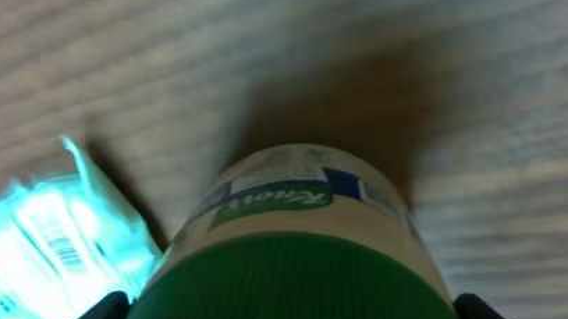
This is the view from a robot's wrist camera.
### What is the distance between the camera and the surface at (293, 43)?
The surface at (293, 43) appears at a camera distance of 0.130 meters.

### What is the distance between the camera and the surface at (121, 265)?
The distance from the camera to the surface at (121, 265) is 0.143 meters.

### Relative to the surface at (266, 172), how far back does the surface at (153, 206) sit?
The depth of the surface at (153, 206) exceeds that of the surface at (266, 172) by 0.046 meters.

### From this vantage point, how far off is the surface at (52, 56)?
Seen from the camera, the surface at (52, 56) lies at a depth of 0.145 meters.

